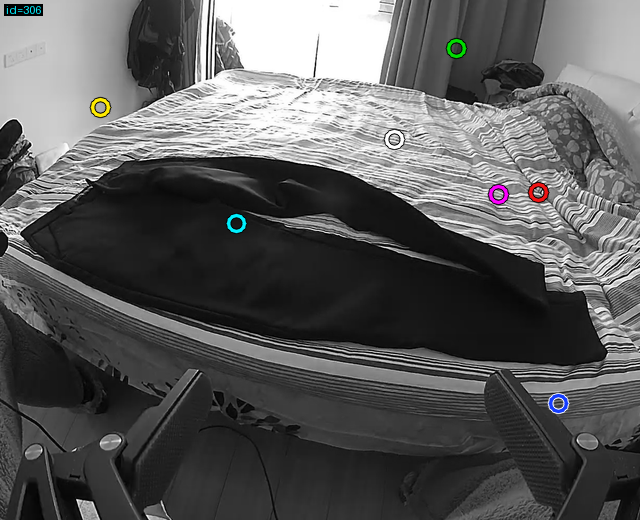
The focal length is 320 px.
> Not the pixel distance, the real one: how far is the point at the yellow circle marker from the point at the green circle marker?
The straight-line distance between the point at the yellow circle marker and the point at the green circle marker is 276.6 cm.
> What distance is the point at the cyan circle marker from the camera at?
The distance from the camera to the point at the cyan circle marker is 43.9 cm.
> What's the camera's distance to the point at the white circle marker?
The distance between the lens and the point at the white circle marker is 90.5 cm.
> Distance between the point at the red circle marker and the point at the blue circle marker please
The distance from the point at the red circle marker to the point at the blue circle marker is 64.7 cm.
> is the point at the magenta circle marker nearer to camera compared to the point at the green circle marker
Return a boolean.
True
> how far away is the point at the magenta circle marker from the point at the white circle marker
Going straight from the point at the white circle marker to the point at the magenta circle marker covers 37.1 cm.
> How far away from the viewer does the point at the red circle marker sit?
Relative to the camera, the point at the red circle marker sits at a depth of 71.9 cm.
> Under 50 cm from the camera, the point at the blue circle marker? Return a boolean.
True
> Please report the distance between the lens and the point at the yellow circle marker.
From where the picture was taken, the point at the yellow circle marker is about 181.9 cm away.
